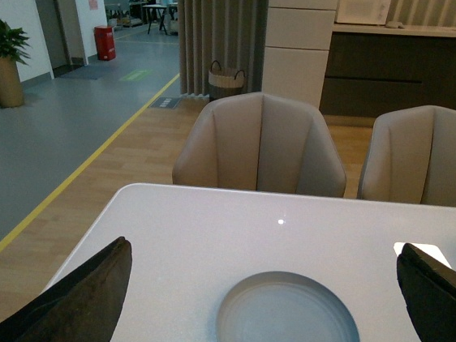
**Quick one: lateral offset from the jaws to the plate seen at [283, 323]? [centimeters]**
Right 6.5 cm

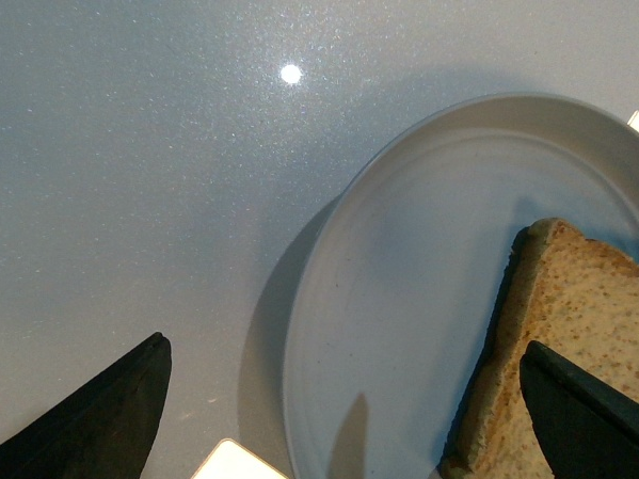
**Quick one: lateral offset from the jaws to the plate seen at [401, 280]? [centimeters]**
Right 2.8 cm

